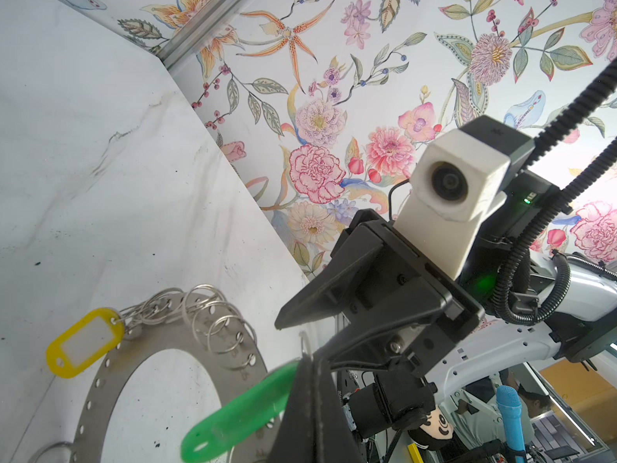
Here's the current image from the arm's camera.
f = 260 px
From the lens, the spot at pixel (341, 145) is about 658 mm away.
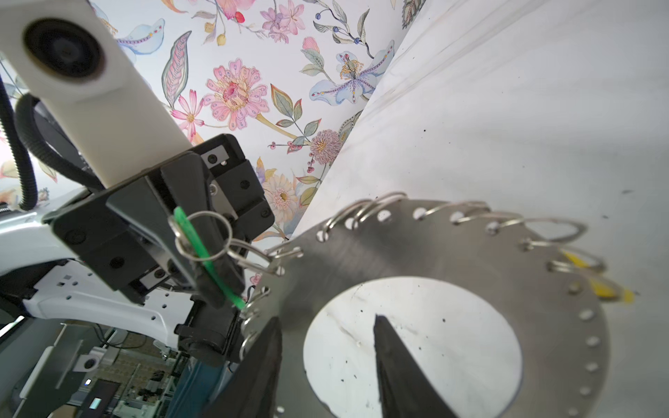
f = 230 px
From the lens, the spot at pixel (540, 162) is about 152 mm away.
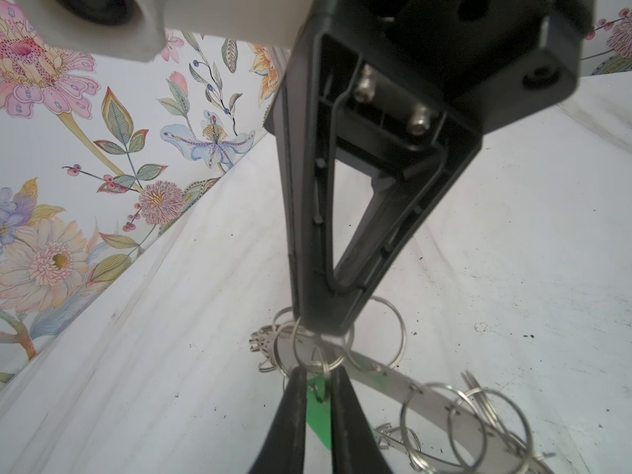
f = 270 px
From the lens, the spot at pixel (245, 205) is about 482 mm away.
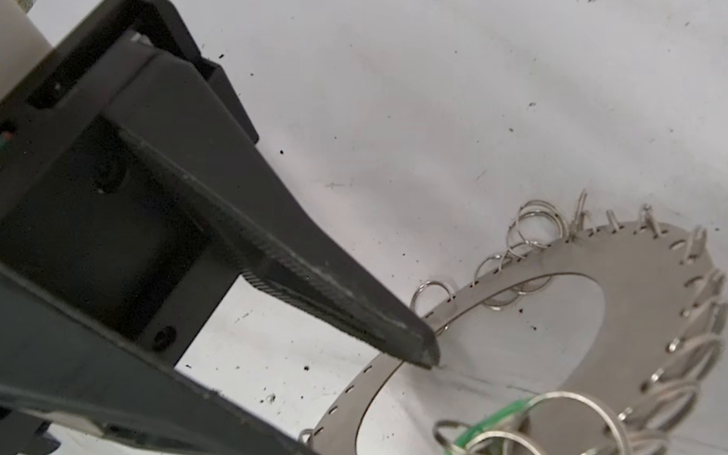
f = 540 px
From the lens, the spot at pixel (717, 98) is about 198 mm away.
